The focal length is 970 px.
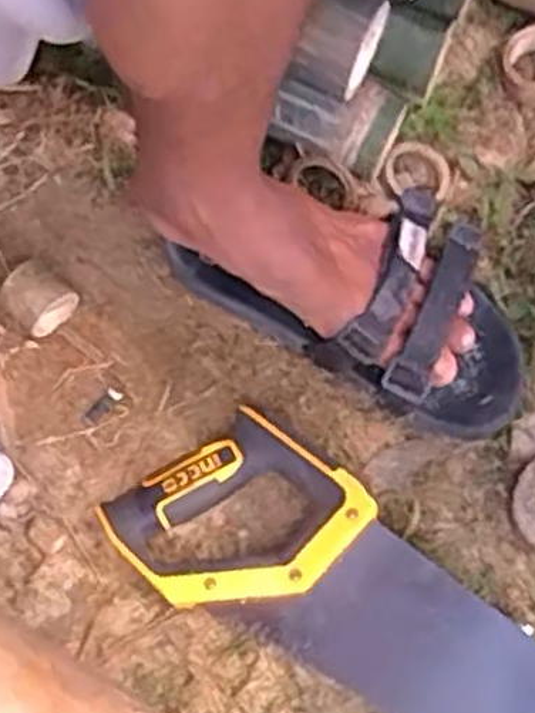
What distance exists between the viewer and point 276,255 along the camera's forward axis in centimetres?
62.4

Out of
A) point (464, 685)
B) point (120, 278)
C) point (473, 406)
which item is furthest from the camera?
point (120, 278)

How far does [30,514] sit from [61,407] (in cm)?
8.4

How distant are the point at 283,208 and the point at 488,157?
21.4cm

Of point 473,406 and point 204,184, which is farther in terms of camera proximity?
point 473,406

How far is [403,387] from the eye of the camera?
65.5 centimetres

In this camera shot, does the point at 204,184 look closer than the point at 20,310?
Yes

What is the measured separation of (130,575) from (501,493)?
26.0 centimetres

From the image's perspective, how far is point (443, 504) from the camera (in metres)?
0.65

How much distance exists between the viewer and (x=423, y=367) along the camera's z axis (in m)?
0.65

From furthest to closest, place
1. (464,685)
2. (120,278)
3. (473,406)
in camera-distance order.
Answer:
(120,278) > (473,406) > (464,685)

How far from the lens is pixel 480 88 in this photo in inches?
30.46

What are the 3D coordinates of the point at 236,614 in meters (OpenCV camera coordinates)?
(-0.019, 0.163, 0.604)

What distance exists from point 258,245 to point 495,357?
0.617 feet

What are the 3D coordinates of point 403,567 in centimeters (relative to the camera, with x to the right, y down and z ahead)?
(8.7, 13.5, 61.2)

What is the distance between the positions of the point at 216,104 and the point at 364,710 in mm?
372

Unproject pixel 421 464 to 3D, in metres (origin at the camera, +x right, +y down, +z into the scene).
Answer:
(0.107, 0.075, 0.669)

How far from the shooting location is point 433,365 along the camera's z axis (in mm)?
660

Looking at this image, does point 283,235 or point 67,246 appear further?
point 67,246

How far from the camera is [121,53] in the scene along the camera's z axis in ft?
1.39

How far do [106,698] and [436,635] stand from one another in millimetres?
216

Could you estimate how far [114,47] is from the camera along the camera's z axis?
0.42 m

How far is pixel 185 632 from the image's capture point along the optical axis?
0.62 metres
